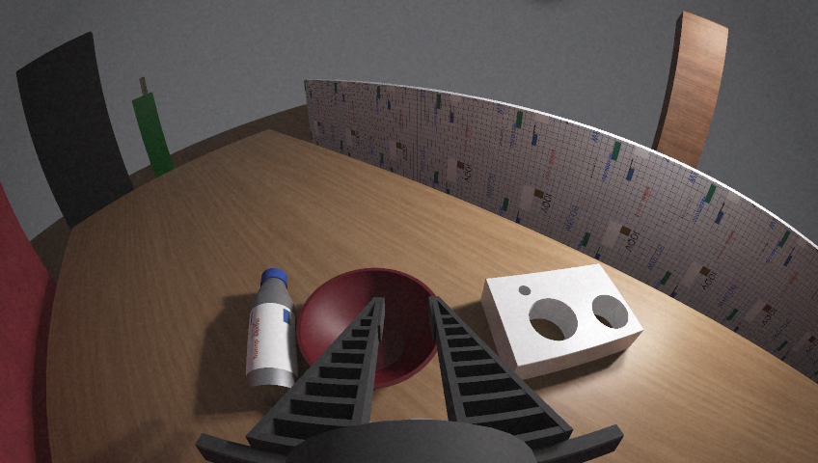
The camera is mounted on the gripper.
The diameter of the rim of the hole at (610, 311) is 45 millimeters.
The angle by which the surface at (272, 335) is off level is 22°.
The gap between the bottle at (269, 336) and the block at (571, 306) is 174 millimeters.
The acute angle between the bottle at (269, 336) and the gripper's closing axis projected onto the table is 75°.
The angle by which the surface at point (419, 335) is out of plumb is 45°.
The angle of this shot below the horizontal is 37°.
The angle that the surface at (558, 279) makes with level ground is 0°.
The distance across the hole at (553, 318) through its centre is 50 millimeters.
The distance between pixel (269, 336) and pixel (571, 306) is 275 millimeters.
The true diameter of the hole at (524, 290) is 13 millimeters.
